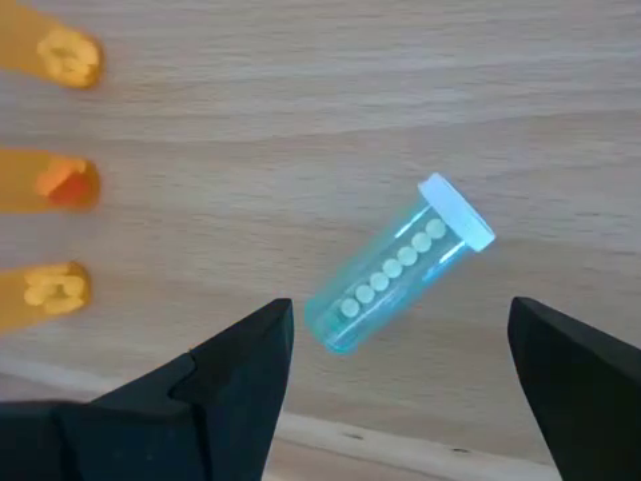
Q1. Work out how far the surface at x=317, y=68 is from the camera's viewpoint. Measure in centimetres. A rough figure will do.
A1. ~15 centimetres

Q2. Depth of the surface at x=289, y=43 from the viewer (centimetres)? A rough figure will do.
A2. ~15 centimetres

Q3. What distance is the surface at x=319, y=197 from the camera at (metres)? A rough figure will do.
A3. ~0.15 metres

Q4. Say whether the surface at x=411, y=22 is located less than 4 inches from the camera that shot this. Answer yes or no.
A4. no

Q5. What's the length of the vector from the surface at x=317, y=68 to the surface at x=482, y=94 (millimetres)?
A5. ~57 millimetres

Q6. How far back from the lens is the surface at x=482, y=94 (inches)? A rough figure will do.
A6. ~5 inches

